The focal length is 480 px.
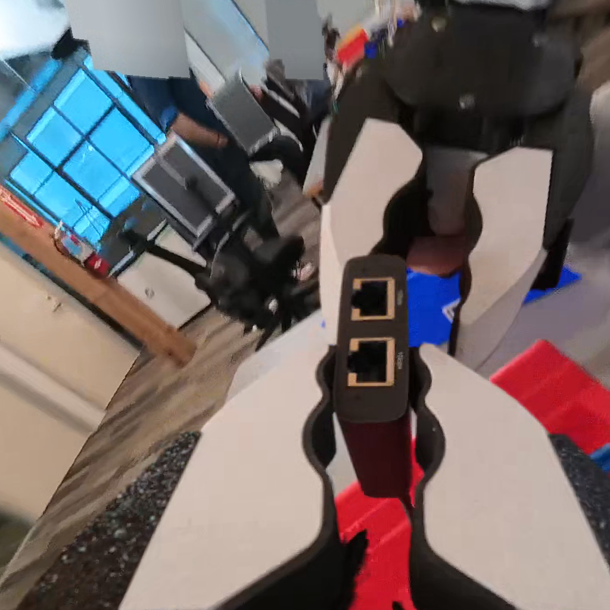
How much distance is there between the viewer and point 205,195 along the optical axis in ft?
6.751

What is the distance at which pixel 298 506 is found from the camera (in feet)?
0.244

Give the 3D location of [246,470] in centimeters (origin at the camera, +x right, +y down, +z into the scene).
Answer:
(-1.0, 3.0, 8.3)

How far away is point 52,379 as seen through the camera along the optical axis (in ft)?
14.917

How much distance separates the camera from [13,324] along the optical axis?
466.0 centimetres

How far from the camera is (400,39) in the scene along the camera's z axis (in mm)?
210

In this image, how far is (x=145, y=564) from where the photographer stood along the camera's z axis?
0.067 meters

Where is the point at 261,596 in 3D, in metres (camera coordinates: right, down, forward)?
(-0.006, 0.040, 0.061)

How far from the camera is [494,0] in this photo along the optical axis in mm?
199

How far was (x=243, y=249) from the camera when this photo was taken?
227.7cm

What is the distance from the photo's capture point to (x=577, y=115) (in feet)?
0.597
